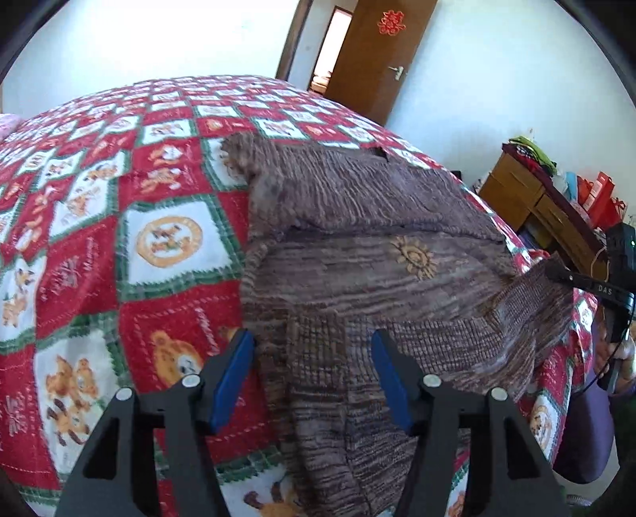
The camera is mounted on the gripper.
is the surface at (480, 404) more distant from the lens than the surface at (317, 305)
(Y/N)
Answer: N
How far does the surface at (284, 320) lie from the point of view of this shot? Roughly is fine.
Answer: 13 centimetres
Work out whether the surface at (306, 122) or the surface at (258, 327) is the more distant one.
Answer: The surface at (306, 122)
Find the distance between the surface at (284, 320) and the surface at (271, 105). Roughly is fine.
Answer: 55 centimetres
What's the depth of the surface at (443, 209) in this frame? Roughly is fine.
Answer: 30 centimetres
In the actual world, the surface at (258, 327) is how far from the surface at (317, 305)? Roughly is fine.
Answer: 4 centimetres
